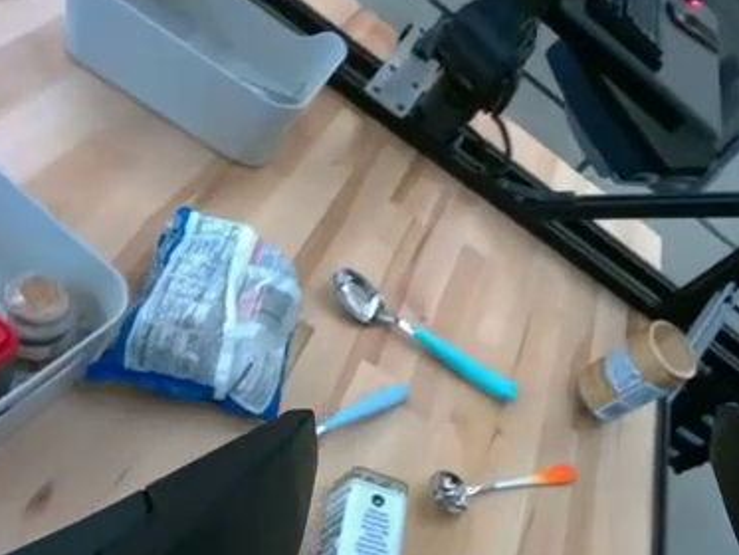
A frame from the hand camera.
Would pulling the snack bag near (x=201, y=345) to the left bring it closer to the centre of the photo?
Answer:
No
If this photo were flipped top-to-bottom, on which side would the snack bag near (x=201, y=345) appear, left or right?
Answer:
Left
